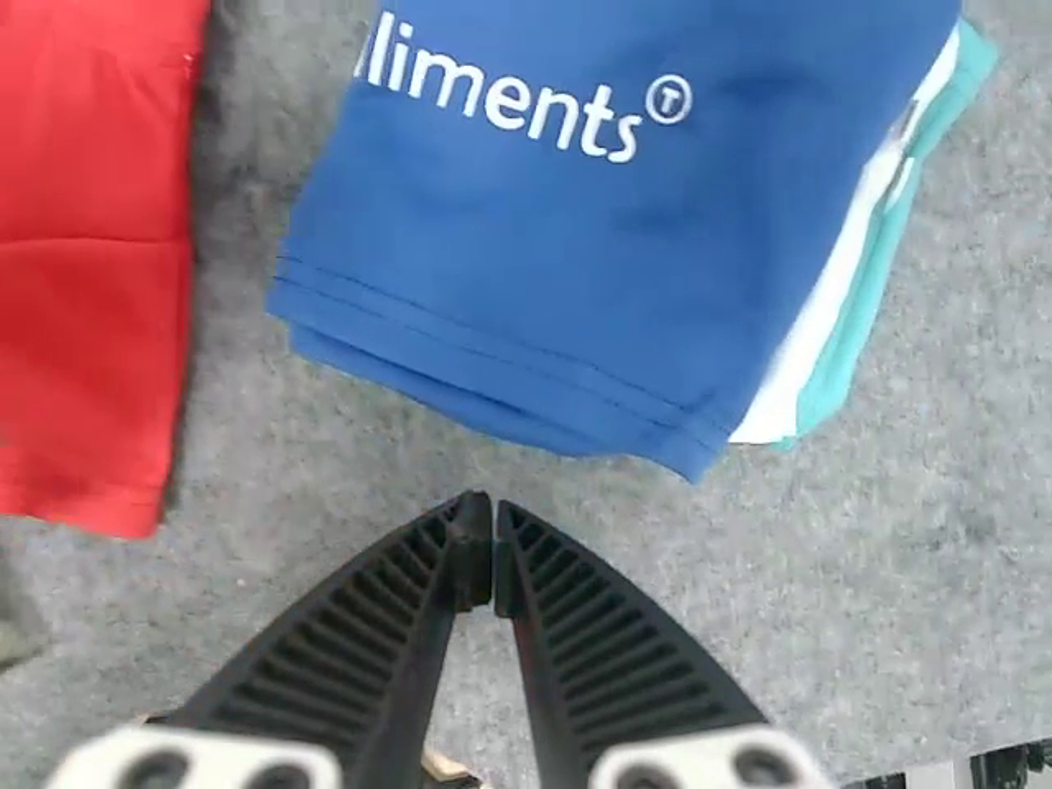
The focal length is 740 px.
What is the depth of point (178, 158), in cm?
22.1
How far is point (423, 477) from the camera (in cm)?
26.4
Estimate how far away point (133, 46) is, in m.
0.207
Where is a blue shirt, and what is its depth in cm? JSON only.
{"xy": [625, 247], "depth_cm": 20.5}
